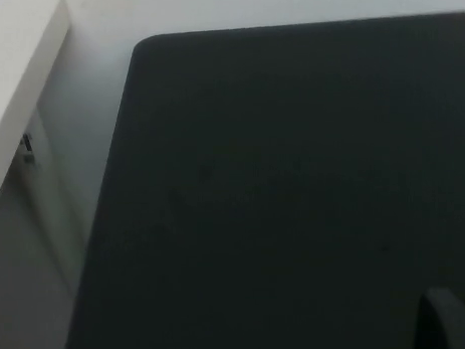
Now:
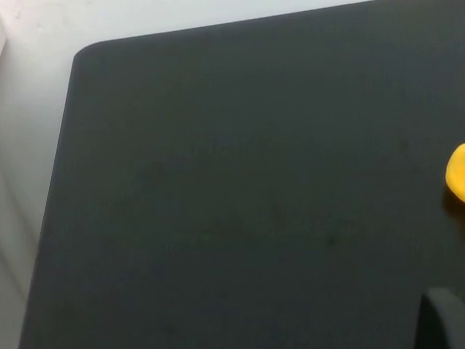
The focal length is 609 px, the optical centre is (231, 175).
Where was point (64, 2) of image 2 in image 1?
out of view
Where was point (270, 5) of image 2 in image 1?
[332, 10]
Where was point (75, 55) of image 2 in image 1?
[135, 46]
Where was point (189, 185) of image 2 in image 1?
[240, 181]
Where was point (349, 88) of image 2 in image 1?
[408, 97]
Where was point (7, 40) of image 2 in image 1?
[71, 26]
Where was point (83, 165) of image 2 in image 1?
[137, 153]
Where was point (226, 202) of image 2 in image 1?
[276, 201]
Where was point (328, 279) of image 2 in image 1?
[377, 285]
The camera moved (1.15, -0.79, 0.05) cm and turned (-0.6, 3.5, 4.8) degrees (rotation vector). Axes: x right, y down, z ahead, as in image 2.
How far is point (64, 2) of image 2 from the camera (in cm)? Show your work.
Same point in image 1: out of view, so can't triangulate
Depth by eye: about 66.8 cm
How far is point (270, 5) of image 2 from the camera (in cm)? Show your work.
Same point in image 1: (332, 10)
Lens distortion: small
With the camera's turn undone = (332, 10) rotated by (0.6, -3.5, -4.8) degrees = (280, -2)
Disparity in x = 280 - 270 = 10 px
Pixels from centre = 280 - 231 = 49 px
Depth = (focal length * move right - pixels from centre * move ahead) / disparity = (609 * 1.15 - 49 * 0.05) / 10 = (700.35 - 2.45) / 10 = 697.9 / 10 = 69.8 cm
